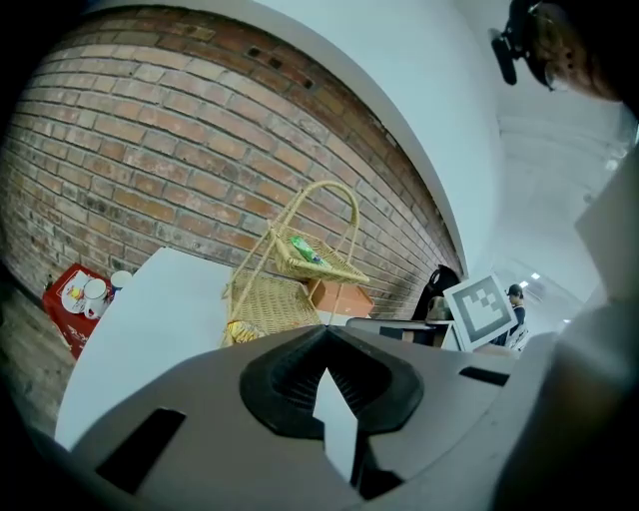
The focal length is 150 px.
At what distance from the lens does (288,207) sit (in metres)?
0.25

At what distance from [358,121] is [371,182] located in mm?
231

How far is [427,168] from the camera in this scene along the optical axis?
49.7 cm

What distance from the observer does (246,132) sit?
0.32 m

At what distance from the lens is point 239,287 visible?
13.77 inches

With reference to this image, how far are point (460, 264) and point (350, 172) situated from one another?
7.187ft

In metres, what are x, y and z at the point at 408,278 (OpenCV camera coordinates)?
(0.646, 0.192, 1.014)

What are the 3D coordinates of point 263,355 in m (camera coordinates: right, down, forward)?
(-0.029, 0.051, 0.064)

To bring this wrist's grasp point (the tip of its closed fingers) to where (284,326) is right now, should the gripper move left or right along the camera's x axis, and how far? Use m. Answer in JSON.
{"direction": "left", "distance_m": 0.095}

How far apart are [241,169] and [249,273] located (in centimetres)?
29.1

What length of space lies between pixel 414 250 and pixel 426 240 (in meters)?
0.14

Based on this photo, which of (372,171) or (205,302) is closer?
(205,302)

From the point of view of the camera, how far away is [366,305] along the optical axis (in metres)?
0.57

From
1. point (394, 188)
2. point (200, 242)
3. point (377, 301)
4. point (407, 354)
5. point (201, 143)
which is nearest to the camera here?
point (407, 354)

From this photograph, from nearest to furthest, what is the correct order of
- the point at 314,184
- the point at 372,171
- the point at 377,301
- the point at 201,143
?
the point at 314,184 < the point at 201,143 < the point at 372,171 < the point at 377,301

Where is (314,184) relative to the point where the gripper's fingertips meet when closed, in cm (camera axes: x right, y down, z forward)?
(-1.9, -16.3, 11.7)

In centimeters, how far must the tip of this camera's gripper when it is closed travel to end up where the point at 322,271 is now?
9.1

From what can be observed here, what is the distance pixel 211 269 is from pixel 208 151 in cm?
33.3

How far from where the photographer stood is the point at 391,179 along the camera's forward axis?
57.8 centimetres

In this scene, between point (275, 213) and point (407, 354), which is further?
point (275, 213)

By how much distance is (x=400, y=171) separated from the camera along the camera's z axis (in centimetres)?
57.9

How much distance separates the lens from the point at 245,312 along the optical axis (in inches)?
11.84

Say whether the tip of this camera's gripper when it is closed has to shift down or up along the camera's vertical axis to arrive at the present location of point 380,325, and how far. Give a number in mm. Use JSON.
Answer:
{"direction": "down", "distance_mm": 30}

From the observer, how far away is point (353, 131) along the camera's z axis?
42.8 centimetres

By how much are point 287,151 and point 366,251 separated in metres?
0.52

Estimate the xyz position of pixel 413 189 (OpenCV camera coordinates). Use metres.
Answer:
(0.466, -0.323, 0.657)

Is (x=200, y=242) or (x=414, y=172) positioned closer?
(x=200, y=242)
